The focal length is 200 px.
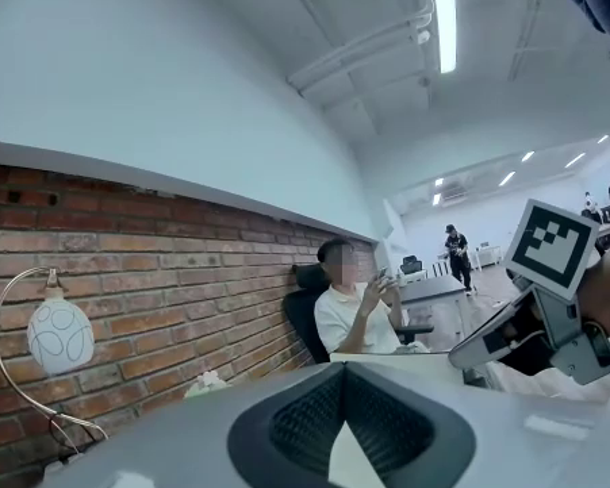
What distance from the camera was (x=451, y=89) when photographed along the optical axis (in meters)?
2.358

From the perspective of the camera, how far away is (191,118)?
698mm

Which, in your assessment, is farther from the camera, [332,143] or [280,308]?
[332,143]

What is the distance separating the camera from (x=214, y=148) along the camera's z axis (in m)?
0.768

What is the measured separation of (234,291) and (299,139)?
120.8cm

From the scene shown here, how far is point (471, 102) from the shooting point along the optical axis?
2.249m

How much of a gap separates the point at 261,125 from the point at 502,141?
3.338m

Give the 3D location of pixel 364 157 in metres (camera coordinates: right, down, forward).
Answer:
(0.927, -1.435, 3.135)

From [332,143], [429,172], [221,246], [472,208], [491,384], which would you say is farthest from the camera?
[472,208]

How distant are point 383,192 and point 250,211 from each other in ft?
8.103

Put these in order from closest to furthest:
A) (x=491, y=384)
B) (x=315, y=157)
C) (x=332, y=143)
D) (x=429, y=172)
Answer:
(x=491, y=384)
(x=315, y=157)
(x=332, y=143)
(x=429, y=172)

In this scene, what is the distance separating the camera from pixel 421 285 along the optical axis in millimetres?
1745

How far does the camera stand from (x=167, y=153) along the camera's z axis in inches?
23.17

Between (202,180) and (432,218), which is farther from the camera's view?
(432,218)

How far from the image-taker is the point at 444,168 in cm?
248.3

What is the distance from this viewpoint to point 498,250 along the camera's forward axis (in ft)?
13.546

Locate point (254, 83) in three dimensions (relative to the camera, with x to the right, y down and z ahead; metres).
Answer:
(-0.353, -1.028, 1.158)

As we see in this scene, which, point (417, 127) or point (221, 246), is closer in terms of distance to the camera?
point (221, 246)

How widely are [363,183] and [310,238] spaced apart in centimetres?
207.7

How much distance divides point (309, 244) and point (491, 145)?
10.226ft

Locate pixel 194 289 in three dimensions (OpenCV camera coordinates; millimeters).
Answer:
(-393, 154, 686)

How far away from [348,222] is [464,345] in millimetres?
1787

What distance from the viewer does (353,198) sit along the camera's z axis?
7.601 ft
